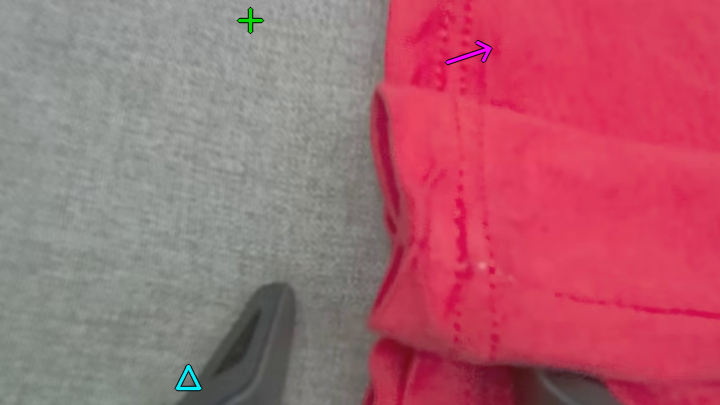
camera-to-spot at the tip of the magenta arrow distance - 112 millimetres
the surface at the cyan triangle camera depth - 86 millimetres
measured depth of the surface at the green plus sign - 114 millimetres
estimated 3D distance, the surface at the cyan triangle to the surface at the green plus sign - 69 millimetres
